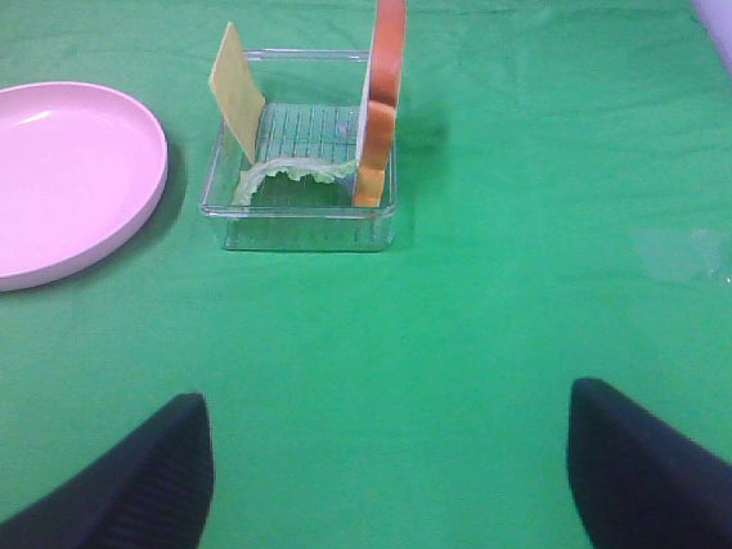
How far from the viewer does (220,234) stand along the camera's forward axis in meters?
0.457

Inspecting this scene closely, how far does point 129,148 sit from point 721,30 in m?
0.573

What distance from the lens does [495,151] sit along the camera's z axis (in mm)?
531

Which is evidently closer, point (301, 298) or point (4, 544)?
point (4, 544)

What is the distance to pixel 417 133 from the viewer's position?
0.546 m

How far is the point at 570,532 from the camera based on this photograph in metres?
0.339

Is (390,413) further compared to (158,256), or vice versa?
(158,256)

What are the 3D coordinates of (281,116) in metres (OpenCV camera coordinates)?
(-0.074, -0.138, 0.560)

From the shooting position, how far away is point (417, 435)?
0.373 metres

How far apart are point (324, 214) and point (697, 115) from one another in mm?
359

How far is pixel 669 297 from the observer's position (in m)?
0.435

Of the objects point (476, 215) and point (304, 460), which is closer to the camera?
point (304, 460)

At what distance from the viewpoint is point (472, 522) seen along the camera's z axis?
1.121 ft

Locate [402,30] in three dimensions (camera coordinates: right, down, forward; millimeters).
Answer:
(23, -158, 413)

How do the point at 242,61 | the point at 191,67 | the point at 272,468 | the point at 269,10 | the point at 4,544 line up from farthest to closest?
the point at 269,10, the point at 191,67, the point at 242,61, the point at 272,468, the point at 4,544

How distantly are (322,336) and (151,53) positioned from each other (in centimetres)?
36.8

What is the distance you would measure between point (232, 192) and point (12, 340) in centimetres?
17.5

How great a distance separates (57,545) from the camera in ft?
0.237

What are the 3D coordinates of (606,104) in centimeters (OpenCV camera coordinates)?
(21.5, -15.2, 57.1)

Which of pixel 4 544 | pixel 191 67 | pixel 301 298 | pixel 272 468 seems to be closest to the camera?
pixel 4 544

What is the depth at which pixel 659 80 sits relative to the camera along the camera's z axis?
0.593 m

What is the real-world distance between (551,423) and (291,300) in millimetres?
183

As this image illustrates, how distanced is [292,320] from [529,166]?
0.777 ft
